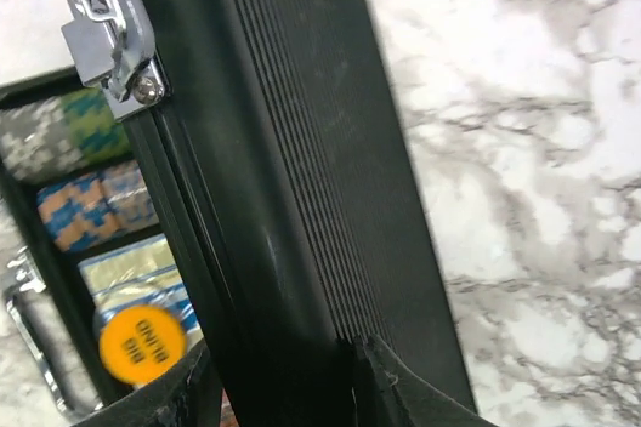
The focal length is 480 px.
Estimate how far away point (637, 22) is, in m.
0.37
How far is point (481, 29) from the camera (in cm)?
34.4
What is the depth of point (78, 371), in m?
0.32
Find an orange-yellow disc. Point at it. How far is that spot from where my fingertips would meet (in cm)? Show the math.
Where the fingertips would meet: pixel (298, 346), depth ~ 14.9 cm
Orange-yellow disc: pixel (145, 340), depth ~ 28.9 cm
Ahead = object depth - fingertip depth = 28.9 - 14.9 = 14.0 cm
Right of the fingertips ~ -9.9 cm
Down from the fingertips ~ 1.5 cm
Straight-line distance = sqrt(ahead**2 + right**2 + down**2) = sqrt(14.0**2 + (-9.9)**2 + 1.5**2) = 17.2 cm
